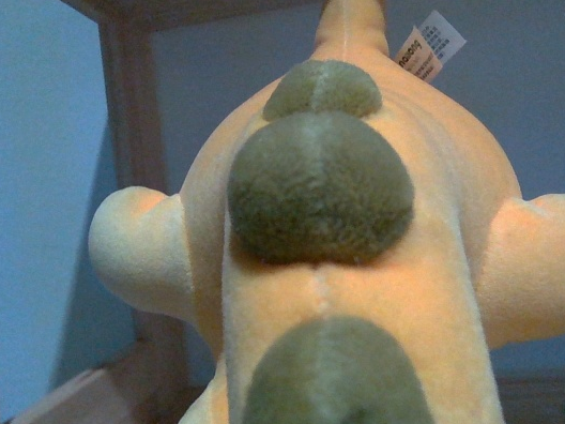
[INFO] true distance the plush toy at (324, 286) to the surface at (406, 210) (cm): 1.8
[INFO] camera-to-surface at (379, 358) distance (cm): 5.8
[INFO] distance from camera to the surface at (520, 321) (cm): 11.7
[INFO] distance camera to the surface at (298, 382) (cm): 5.7
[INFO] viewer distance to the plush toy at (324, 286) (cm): 6.4
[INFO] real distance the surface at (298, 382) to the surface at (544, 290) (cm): 9.1
